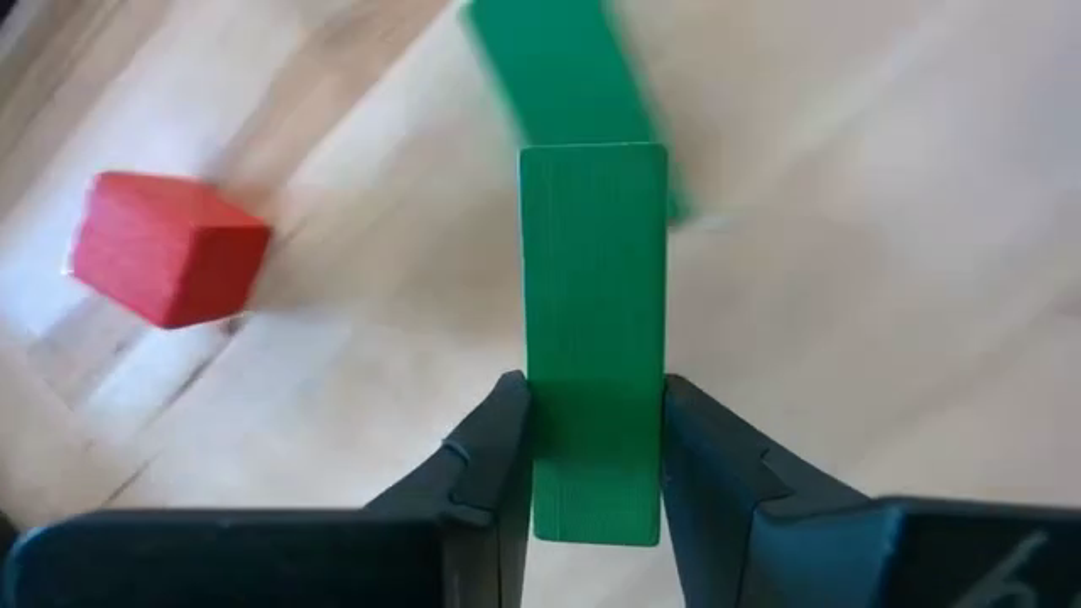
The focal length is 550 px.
What does the green bar near [595, 186] measure lengthwise? Round it. Write numbers in words.
Answer: seven centimetres
The green bar near [595, 186] or the red block: which one is farther away from the camera?
Answer: the red block
is the green bar near [595, 186] thinner than 1 centimetre across
Answer yes or no.
Answer: no
What is the Euclidean distance between the red block near [171, 247] and the green bar near [595, 186]? Round it. Write numbers in words.
Answer: eleven centimetres
